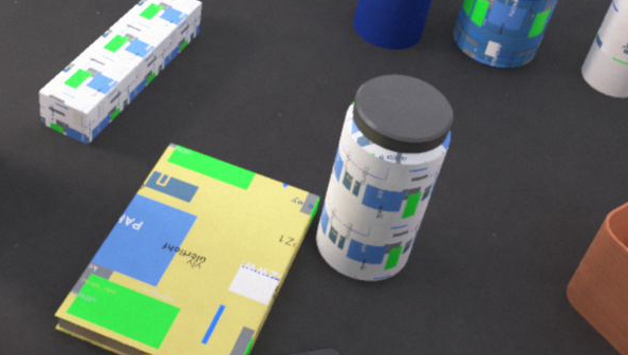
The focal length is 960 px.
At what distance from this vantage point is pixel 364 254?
2.355 ft

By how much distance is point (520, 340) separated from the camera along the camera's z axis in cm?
73.1

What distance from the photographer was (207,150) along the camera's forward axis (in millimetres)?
817

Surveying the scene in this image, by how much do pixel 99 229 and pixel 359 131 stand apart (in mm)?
224

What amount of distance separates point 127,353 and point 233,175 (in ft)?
0.590

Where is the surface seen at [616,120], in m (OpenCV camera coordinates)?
(0.288, -0.054, 0.932)

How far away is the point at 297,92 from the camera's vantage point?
2.913ft

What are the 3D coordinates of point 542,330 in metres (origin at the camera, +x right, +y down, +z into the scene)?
(0.173, 0.116, 0.742)

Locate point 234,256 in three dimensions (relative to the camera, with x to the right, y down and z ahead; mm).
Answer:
(-60, 59, 721)

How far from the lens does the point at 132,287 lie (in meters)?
0.686

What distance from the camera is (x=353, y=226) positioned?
702mm

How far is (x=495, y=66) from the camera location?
0.952 m

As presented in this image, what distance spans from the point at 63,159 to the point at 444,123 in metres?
0.321

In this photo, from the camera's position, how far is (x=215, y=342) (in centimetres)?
66.6

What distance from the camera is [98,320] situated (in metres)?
0.662
